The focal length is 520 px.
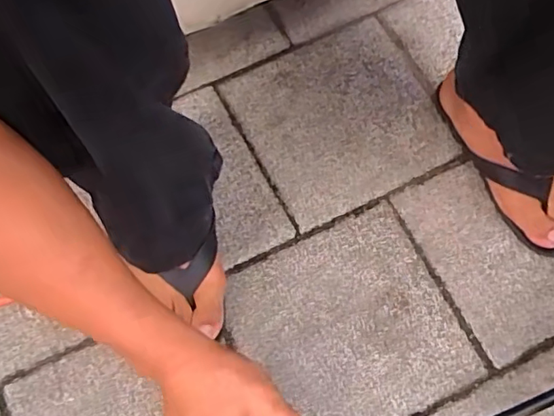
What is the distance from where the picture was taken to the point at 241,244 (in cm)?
63.8

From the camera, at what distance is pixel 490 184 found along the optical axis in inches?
24.55

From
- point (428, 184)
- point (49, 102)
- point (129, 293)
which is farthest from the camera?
point (428, 184)

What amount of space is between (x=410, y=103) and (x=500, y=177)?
0.160m

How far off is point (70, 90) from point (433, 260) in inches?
17.12

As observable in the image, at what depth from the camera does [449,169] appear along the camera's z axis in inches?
26.16

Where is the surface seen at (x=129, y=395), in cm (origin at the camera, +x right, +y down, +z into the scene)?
(-16.2, 20.9, 57.2)

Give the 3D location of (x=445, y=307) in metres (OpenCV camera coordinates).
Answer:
(0.198, 0.117, 0.588)

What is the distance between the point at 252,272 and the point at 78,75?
0.331m

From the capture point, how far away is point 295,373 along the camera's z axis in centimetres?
56.8

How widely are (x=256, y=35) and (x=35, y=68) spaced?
19.52 inches

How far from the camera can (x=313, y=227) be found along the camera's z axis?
0.645 metres

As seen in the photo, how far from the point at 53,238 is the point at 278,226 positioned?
32.4 cm

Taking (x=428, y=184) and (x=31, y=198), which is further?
(x=428, y=184)

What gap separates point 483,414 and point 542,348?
10.6 centimetres

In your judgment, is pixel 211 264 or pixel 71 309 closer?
pixel 71 309

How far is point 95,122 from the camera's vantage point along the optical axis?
0.375 m

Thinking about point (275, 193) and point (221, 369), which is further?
point (275, 193)

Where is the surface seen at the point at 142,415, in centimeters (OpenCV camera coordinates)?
(-14.6, 22.9, 56.2)

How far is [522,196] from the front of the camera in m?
0.604

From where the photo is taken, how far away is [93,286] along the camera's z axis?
0.369 m

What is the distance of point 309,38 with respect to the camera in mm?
779

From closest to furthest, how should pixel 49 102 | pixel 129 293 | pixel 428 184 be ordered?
pixel 49 102 < pixel 129 293 < pixel 428 184
